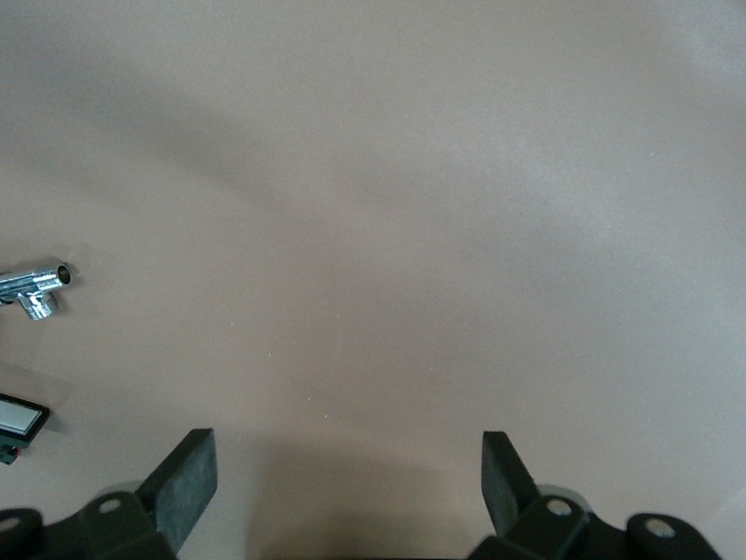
[request] What's the left-right separation from the fingertips to the chrome fitting at 35,289? In centimetres, please.
[reply] left: 24 centimetres
[request] How deep is the chrome fitting at 35,289 relative to the fingertips, in the gripper's pointing direction? In centimetres, please.
[reply] 17 centimetres
